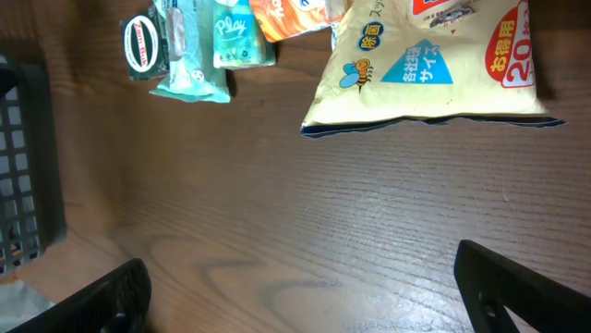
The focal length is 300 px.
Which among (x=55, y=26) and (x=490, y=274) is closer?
(x=490, y=274)

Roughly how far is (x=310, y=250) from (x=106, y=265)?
405mm

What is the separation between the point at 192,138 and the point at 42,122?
0.337 m

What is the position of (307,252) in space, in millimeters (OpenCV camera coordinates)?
(14, 81, 281)

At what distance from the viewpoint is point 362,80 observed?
0.504 ft

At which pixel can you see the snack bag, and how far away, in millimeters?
[434,68], 141 millimeters

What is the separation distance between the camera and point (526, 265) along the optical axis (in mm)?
193

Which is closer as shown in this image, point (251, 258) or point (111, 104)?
point (251, 258)

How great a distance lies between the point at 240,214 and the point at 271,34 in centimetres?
17.9

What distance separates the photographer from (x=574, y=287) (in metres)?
0.183

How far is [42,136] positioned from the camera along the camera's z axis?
0.488 meters

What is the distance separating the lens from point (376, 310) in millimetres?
255

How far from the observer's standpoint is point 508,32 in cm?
13.2

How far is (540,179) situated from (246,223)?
24.6cm

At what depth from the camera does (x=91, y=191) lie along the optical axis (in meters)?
0.477

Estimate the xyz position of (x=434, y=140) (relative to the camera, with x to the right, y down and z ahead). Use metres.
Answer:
(0.099, -0.017, 0.209)

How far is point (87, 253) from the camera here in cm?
52.8

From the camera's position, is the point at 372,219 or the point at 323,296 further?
the point at 323,296
